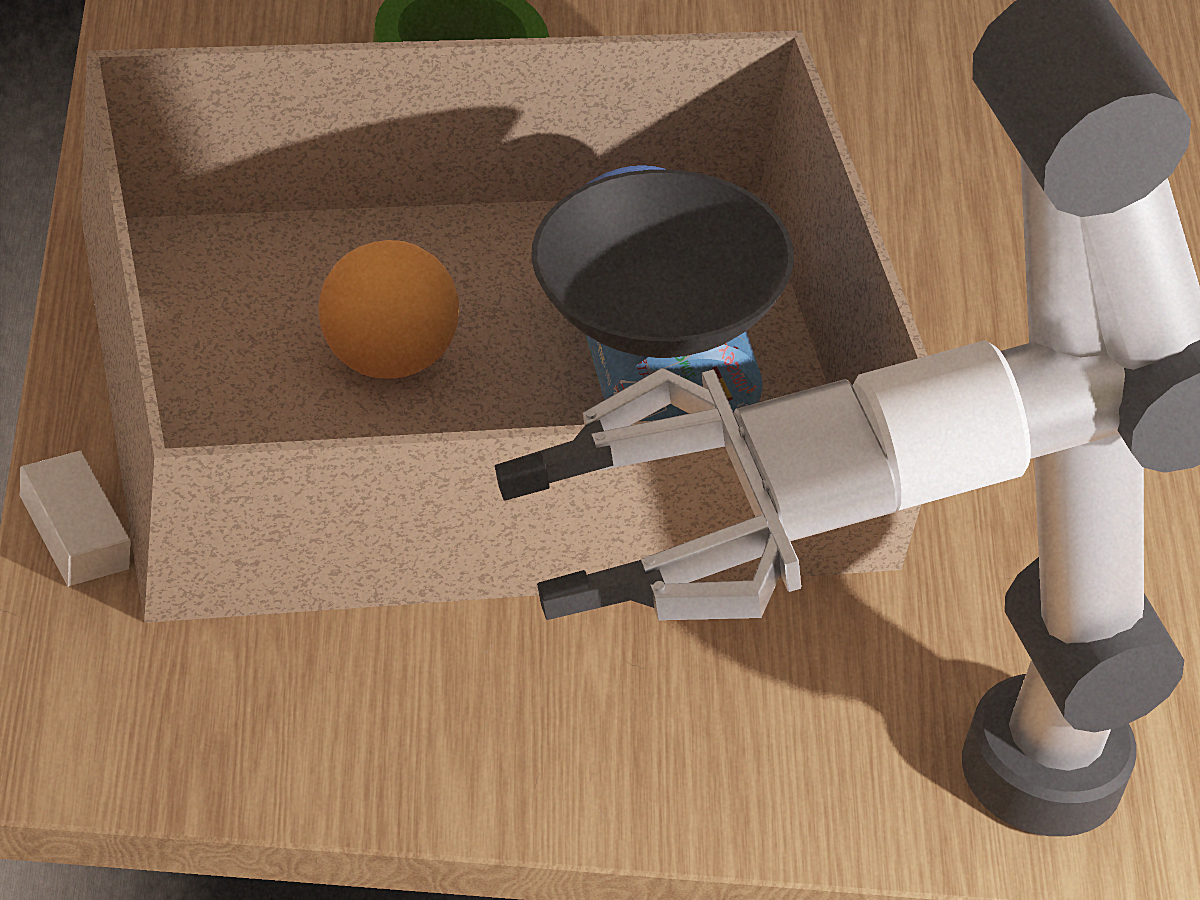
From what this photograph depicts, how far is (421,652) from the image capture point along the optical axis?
167.3 centimetres

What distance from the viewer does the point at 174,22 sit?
198.7 cm

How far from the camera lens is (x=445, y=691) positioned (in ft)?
5.438

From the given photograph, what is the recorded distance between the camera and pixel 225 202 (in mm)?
1866

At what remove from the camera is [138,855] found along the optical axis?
1.583m

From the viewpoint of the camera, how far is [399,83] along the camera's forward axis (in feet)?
6.000

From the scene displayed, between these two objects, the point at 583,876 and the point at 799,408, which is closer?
the point at 799,408

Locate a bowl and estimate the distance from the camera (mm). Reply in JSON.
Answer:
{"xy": [662, 261], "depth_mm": 1765}

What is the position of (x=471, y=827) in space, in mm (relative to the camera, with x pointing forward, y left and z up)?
(1601, 62, -182)

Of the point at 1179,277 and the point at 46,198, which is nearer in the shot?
the point at 1179,277

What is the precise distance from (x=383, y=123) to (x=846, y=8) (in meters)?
0.377

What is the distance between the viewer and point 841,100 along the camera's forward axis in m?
2.023

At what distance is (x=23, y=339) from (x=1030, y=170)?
1.713 meters

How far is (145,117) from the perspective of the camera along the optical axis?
1808mm

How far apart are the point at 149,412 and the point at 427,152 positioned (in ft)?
1.098

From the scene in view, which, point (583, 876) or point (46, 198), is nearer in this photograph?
point (583, 876)

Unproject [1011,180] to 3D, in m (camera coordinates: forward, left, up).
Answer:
(1.993, -0.247, 0.162)

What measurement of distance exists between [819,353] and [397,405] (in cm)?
24.3
